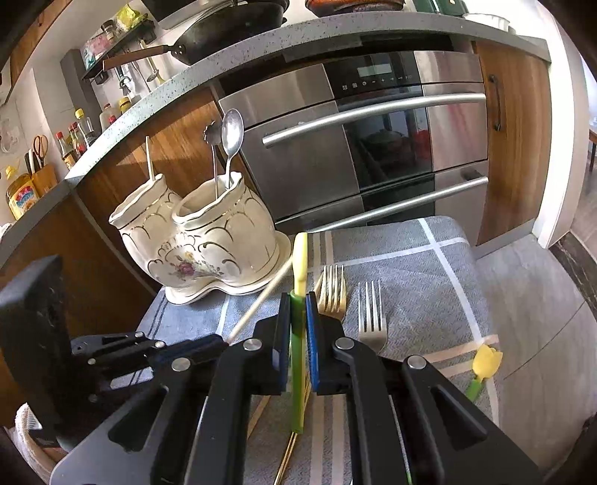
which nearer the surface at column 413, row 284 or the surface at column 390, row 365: the surface at column 390, row 365
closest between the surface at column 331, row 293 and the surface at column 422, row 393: the surface at column 422, row 393
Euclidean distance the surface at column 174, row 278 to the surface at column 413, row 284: 24.8 centimeters
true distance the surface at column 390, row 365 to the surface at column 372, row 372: 1.3 centimeters
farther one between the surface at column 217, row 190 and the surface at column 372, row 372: the surface at column 217, row 190
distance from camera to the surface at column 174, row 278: 23.0 centimeters
